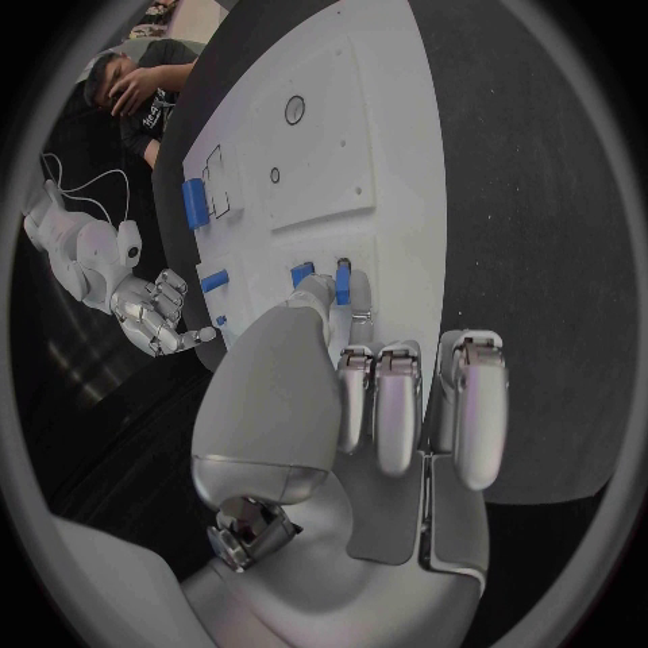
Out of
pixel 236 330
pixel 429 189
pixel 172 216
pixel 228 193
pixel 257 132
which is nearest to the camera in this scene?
pixel 429 189

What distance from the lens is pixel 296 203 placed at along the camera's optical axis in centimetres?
14.3

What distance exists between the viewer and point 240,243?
210 mm

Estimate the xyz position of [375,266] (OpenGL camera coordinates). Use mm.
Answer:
(38, 34, -132)

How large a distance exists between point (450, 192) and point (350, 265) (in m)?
0.09

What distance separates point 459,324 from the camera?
0.395ft

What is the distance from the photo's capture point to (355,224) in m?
0.13

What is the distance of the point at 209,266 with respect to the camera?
0.822 ft

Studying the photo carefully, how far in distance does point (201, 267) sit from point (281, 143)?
0.23m

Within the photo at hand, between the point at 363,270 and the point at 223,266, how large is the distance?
198 millimetres

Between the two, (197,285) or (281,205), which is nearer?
(281,205)

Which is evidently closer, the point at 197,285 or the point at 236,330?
the point at 236,330

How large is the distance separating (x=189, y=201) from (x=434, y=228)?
11.95 inches

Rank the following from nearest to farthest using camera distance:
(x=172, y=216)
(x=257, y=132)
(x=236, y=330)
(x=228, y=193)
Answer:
(x=257, y=132) < (x=228, y=193) < (x=236, y=330) < (x=172, y=216)

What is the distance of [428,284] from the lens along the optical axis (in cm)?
12.0

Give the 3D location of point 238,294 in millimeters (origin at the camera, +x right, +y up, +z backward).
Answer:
(-120, 31, -231)

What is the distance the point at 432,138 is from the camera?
0.08 meters

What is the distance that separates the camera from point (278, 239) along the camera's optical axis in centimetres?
17.6

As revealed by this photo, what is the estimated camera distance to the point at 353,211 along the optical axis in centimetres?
13.0

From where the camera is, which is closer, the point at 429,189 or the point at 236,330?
the point at 429,189

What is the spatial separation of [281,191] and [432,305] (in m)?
0.15

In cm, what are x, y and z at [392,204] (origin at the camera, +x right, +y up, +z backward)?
(4.7, 6.7, -11.3)
